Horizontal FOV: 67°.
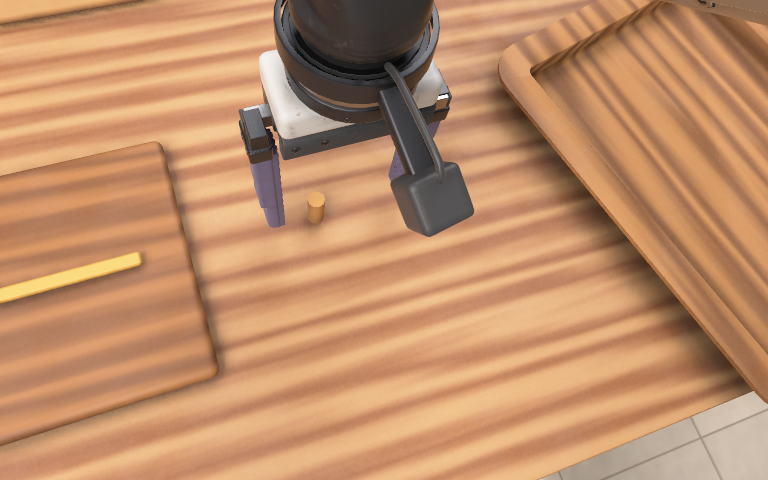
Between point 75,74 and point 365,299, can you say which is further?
point 75,74

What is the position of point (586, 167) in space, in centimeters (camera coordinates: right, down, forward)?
(15.5, -5.5, 44.6)

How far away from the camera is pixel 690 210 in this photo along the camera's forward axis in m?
0.47

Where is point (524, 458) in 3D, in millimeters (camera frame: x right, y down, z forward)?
(94, 145, 388)

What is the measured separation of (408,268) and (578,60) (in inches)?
9.76

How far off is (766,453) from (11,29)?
1.38 meters

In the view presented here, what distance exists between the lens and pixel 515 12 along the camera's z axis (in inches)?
20.66

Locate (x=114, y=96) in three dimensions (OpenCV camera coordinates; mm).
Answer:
(-206, -110, 447)

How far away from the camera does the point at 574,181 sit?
46.9 cm

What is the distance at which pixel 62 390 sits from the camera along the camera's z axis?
358mm

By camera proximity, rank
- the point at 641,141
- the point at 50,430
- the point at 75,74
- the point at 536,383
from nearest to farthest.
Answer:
the point at 50,430, the point at 536,383, the point at 75,74, the point at 641,141

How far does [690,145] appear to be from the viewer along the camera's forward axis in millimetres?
491

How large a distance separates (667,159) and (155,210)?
0.40 metres

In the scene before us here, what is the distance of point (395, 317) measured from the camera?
1.351ft

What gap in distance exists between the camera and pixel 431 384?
398mm

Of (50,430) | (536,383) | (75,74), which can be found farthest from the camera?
(75,74)

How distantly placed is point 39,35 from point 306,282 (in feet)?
0.95

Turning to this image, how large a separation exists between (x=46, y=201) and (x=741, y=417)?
50.19 inches

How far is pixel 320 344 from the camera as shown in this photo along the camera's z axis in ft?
1.31

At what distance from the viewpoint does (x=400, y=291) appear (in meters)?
0.42

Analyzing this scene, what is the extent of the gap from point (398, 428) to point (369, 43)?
0.26 m

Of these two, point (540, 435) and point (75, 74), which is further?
point (75, 74)

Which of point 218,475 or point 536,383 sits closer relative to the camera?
point 218,475
